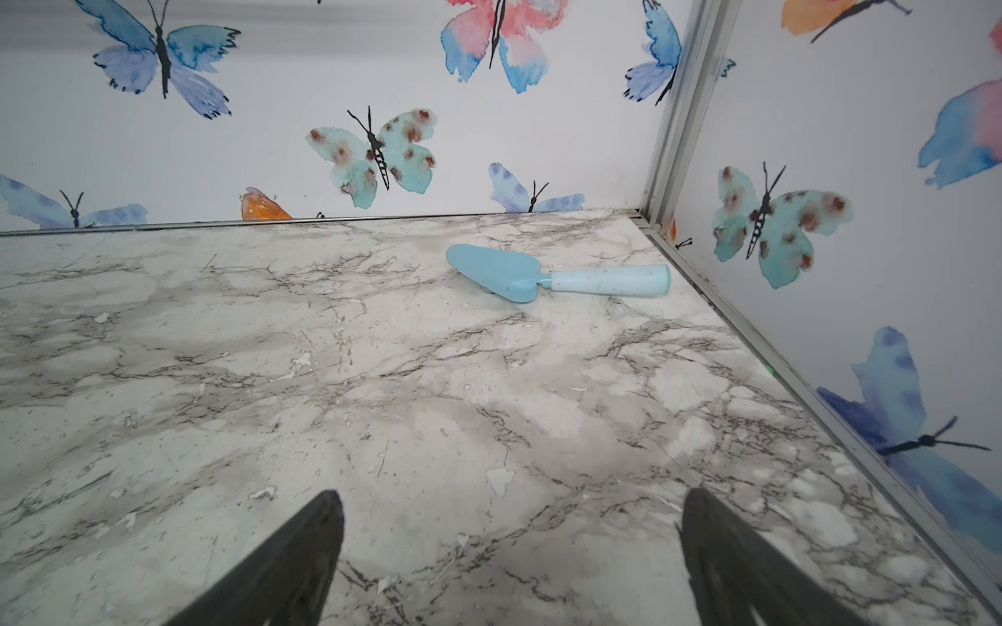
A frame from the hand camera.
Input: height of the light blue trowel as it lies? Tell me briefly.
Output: Its top is 32 millimetres up.
